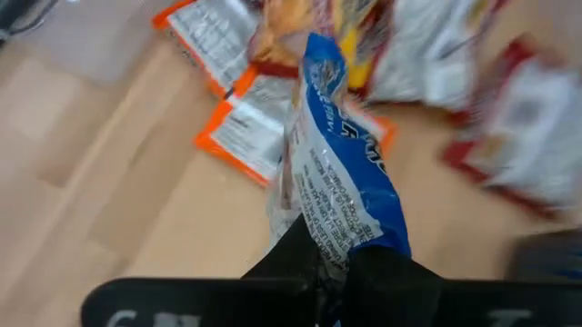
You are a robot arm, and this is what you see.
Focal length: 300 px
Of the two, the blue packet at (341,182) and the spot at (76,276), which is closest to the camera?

the blue packet at (341,182)

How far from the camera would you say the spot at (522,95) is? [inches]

10.5 in

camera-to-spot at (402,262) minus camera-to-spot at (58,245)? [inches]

-7.6 in

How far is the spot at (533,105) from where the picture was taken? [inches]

10.2 in

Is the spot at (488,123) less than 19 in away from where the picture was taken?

yes

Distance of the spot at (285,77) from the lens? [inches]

10.4 in

